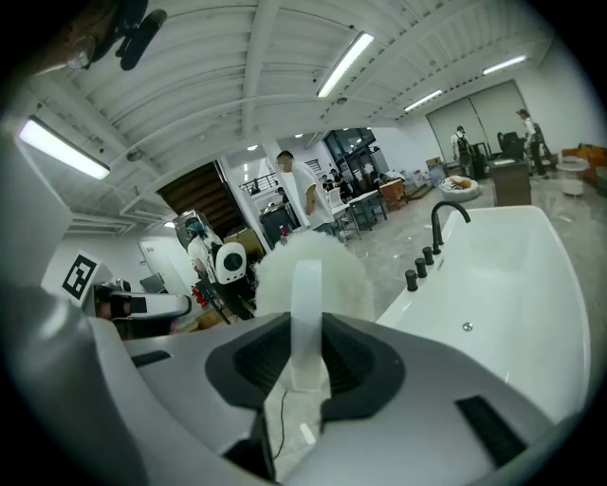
[INFO] farther one between the spot at pixel (301, 214) and the handle seen at (305, 324): The spot at pixel (301, 214)
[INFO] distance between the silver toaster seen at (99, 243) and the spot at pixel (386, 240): No silver toaster in this image
